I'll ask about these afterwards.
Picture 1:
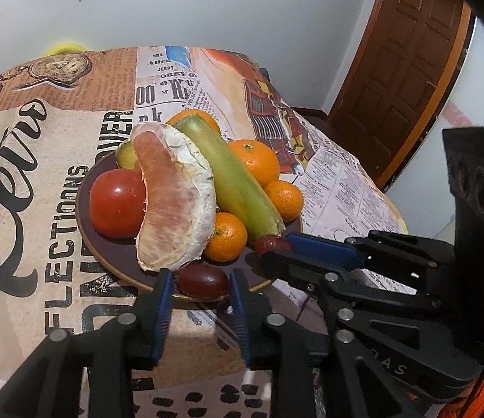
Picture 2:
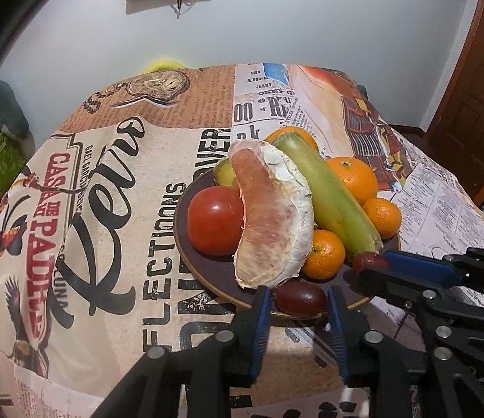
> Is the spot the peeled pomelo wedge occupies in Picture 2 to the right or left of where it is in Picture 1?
right
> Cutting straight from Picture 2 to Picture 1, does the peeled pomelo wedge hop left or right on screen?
left
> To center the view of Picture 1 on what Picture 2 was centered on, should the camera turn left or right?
left
